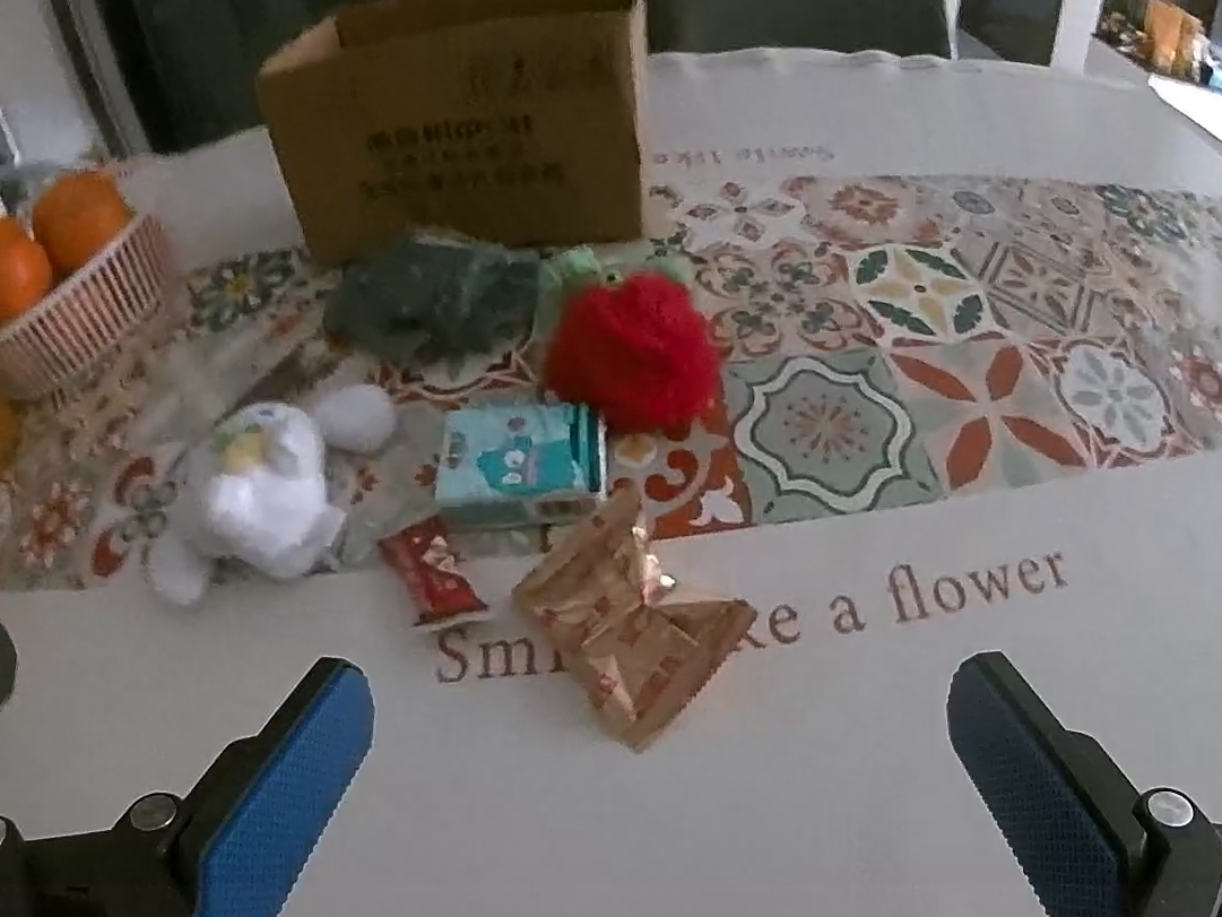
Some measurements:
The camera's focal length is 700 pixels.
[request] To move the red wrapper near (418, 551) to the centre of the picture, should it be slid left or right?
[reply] Right
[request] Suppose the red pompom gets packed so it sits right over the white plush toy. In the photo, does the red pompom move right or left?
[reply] Left
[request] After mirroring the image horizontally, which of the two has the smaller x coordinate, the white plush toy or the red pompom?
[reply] The red pompom
